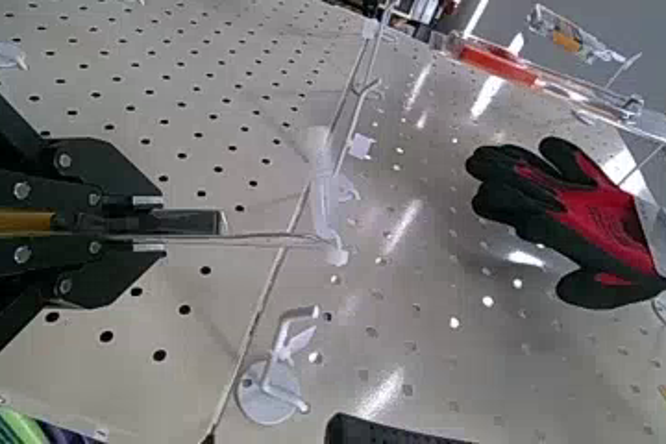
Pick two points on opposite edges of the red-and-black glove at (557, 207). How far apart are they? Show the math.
True size ≈ 14.7 cm
Endpoints: (498, 147), (647, 299)
Size in pixels = sqrt((647 - 498)^2 + (299 - 147)^2) = 213 px
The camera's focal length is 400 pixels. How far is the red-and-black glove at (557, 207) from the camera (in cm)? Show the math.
Depth = focal length * true size / size in pixels = 400 * 14.7 / 213 = 27.6 cm
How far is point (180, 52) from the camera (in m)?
0.392
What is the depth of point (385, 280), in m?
0.284
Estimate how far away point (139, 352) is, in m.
0.206
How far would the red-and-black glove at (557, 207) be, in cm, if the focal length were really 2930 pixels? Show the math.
Depth = focal length * true size / size in pixels = 2930 * 14.7 / 213 = 202.2 cm
